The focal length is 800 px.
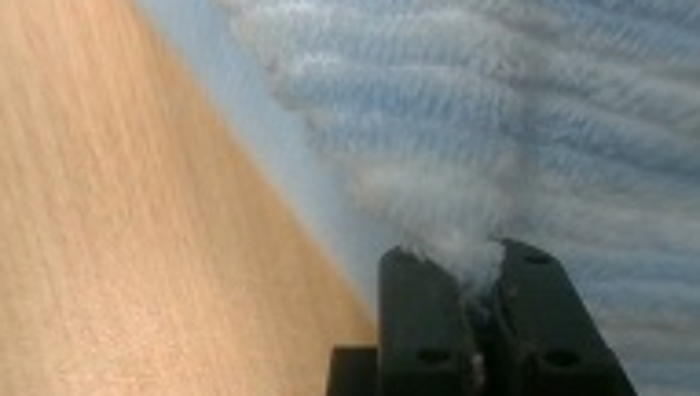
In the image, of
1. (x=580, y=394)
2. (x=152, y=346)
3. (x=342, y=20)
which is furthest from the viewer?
(x=152, y=346)

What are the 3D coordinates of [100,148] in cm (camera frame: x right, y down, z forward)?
(-4.1, -0.8, 13.5)

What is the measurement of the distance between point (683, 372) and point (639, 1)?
2.30 inches

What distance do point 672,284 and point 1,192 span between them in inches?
4.25

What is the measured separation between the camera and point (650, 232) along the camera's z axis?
113 millimetres

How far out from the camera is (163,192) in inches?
5.31

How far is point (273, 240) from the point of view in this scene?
0.134 meters

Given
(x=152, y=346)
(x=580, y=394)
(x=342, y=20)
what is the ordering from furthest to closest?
(x=152, y=346), (x=342, y=20), (x=580, y=394)

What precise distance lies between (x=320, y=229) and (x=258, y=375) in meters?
0.027

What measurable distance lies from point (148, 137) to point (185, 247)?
0.019m

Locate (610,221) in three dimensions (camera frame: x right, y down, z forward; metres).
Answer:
(0.037, 0.003, 0.111)

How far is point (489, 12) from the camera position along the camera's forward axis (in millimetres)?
100

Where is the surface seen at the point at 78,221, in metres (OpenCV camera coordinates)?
(-0.045, 0.004, 0.134)

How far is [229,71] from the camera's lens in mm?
118

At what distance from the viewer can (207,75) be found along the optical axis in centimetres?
13.4

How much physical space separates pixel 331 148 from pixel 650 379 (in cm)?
6.0

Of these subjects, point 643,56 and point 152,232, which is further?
point 152,232

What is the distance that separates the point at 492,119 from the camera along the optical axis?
0.101 m

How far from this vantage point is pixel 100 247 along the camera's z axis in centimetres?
13.4

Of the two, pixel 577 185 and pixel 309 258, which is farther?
pixel 309 258

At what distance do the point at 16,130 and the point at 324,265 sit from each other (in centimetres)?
5.6

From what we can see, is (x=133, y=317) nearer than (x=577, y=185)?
No

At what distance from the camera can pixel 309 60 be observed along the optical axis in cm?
10.2
